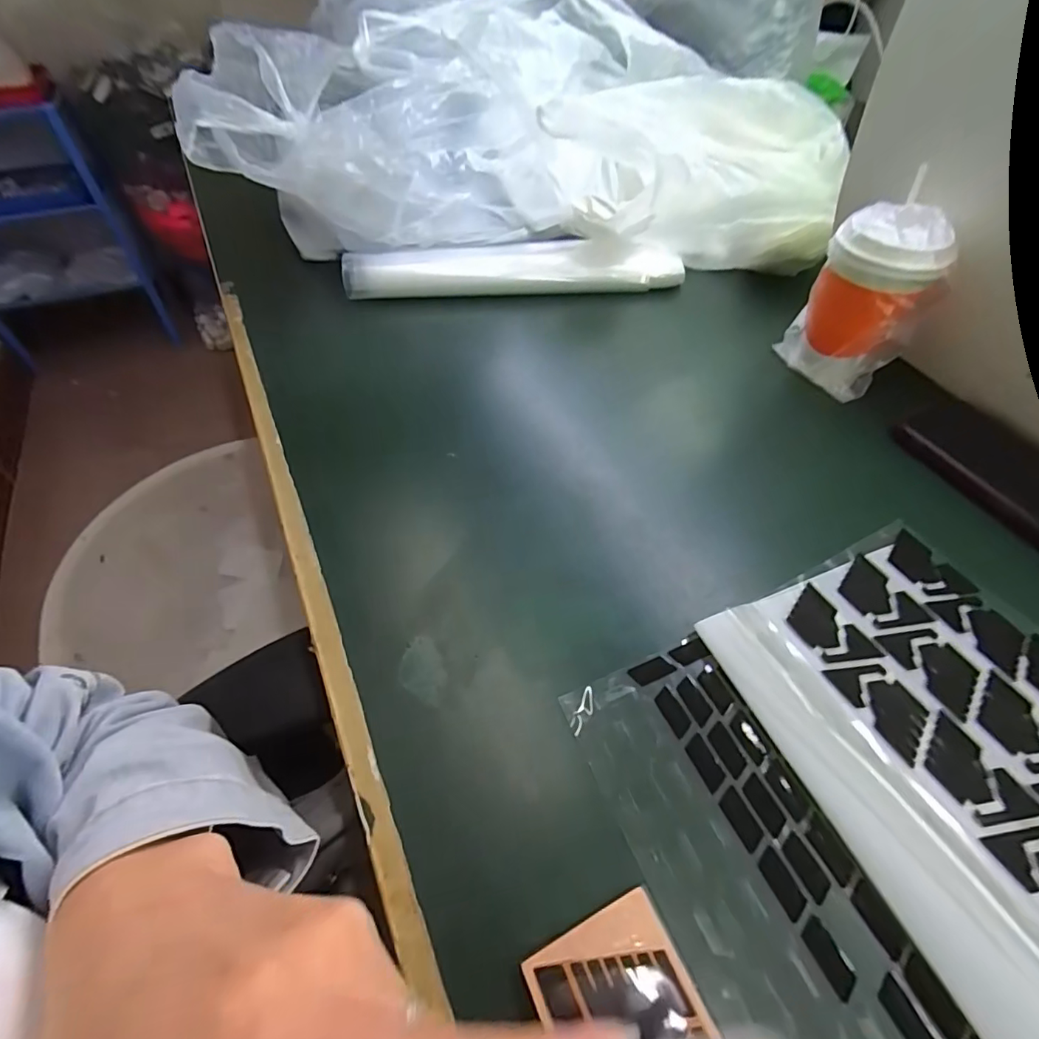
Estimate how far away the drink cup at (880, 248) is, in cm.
37.9
